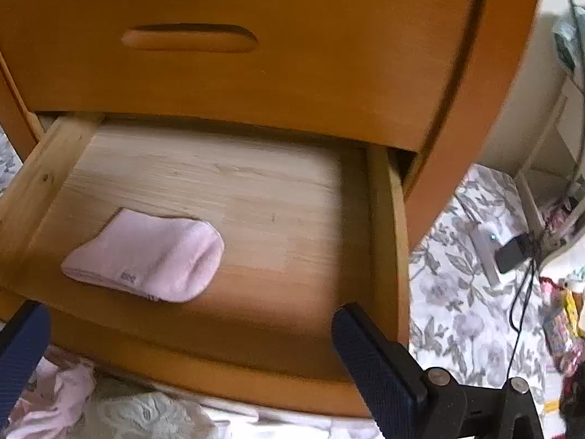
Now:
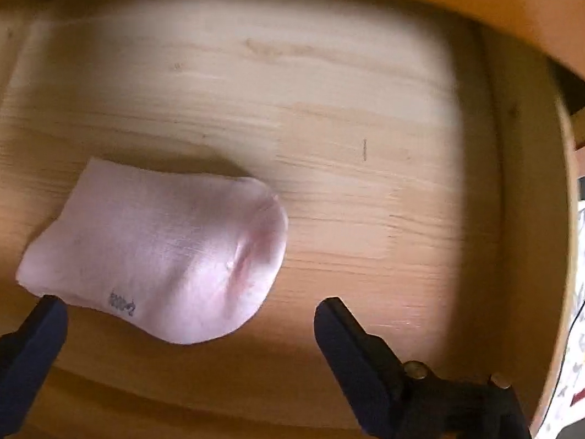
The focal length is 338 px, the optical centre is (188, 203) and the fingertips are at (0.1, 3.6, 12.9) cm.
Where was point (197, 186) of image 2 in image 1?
[177, 225]
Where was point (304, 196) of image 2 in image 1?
[236, 239]
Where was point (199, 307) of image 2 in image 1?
[172, 283]
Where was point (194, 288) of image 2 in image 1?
[170, 270]
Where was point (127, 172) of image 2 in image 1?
[140, 216]
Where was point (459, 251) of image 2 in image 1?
[333, 271]
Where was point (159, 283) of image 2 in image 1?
[151, 267]
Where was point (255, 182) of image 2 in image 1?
[208, 225]
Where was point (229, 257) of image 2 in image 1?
[190, 254]
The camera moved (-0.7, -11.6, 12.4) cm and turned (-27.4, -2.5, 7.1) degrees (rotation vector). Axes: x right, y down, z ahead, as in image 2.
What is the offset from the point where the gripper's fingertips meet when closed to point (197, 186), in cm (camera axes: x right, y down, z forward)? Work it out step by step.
Same point in image 1: (177, 225)
Lens distortion: small
With the camera's turn undone = (177, 225) rotated by (27.4, 2.5, -7.1) degrees = (184, 56)
Shift in y = 56 - 186 = -130 px
Pixels from centre = 56 - 203 = -147 px
Depth = (focal length * move down - pixels from centre * move ahead) / shift = (338 * (-11.6) - (-147) * 12.4) / (-130) = (-3920.8 - (-1822.8)) / (-130) = -2098 / (-130) = 16.1 cm
Right of the camera = (x - centre x) * depth / focal length = (197 - 188) * 16.1 / 338 = 0.4 cm
Down from the camera = (y - centre y) * depth / focal length = (186 - 203) * 16.1 / 338 = -0.8 cm
Offset = (right, down, depth) - fingertips = (0.4, -0.8, 16.1) - (0.1, 3.6, 12.9) = (0.3, -4.4, 3.2) cm
Between the fingers? no
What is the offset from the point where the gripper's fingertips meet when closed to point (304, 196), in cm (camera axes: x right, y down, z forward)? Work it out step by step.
Same point in image 1: (236, 239)
Lens distortion: small
With the camera's turn undone = (236, 239) rotated by (27.4, 2.5, -7.1) degrees = (249, 63)
Shift in y = 63 - 196 = -133 px
Pixels from centre = 63 - 203 = -140 px
Depth = (focal length * move down - pixels from centre * move ahead) / shift = (338 * (-11.6) - (-140) * 12.4) / (-133) = (-3920.8 - (-1736)) / (-133) = -2184.8 / (-133) = 16.4 cm
Right of the camera ≈ 5.9 cm
Down from the camera ≈ -0.3 cm
Offset = (right, down, depth) - fingertips = (5.9, -0.3, 16.4) - (0.1, 3.6, 12.9) = (5.8, -3.9, 3.5) cm
Between the fingers? no
